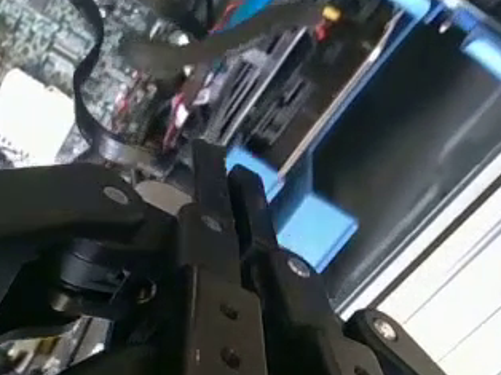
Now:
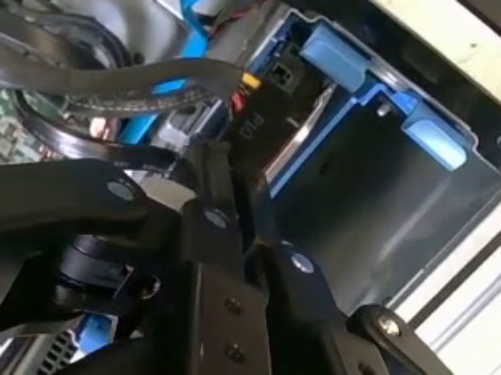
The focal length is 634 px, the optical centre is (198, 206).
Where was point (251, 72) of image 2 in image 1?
[331, 5]
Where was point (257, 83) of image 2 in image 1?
[336, 15]
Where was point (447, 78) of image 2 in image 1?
out of view
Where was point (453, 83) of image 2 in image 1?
out of view
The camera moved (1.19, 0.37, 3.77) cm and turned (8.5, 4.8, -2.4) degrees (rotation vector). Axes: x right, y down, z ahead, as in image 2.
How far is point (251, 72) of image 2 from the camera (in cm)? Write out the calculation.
Same point in image 1: (331, 5)
Lens distortion: small
Corrected for the turn = (331, 5) rotated by (-8.5, -4.8, 2.4) degrees = (279, 111)
Parallax in y = 111 - 72 = 39 px
Pixels from centre = 111 - 206 = -95 px
Depth = (focal length × move down - pixels from centre × move ahead) / parallax = (634 × 0.37 - (-95) × 3.77) / 39 = (234.58 - (-358.15)) / 39 = 592.73 / 39 = 15.2 cm
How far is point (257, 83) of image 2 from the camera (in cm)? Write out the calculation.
Same point in image 1: (336, 15)
Lens distortion: small
Corrected for the turn = (336, 15) rotated by (-8.5, -4.8, 2.4) degrees = (283, 120)
Parallax in y = 120 - 83 = 37 px
Pixels from centre = 120 - 206 = -86 px
Depth = (focal length × move down - pixels from centre × move ahead) / parallax = (634 × 0.37 - (-86) × 3.77) / 37 = (234.58 - (-324.22)) / 37 = 558.8 / 37 = 15.1 cm
